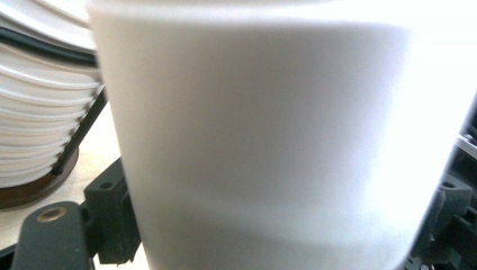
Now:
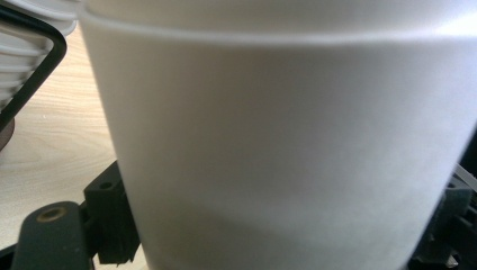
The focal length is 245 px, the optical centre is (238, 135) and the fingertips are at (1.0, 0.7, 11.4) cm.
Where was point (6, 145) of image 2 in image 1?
[74, 168]
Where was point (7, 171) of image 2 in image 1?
[78, 188]
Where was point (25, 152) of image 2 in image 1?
[89, 170]
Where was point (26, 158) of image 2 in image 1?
[91, 175]
